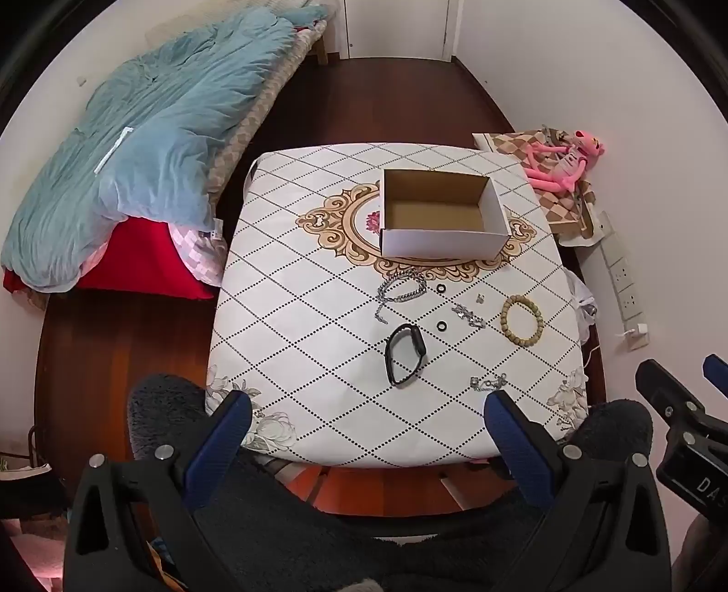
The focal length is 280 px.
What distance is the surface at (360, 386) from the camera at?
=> Estimated at 34.6 centimeters.
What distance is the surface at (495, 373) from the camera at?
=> Estimated at 34.4 centimeters.
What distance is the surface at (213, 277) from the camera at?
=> Estimated at 60.3 centimeters.
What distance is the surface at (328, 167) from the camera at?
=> Estimated at 51.0 centimeters.
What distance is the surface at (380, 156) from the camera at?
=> Estimated at 51.8 centimeters.
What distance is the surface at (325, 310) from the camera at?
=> Estimated at 39.0 centimeters.
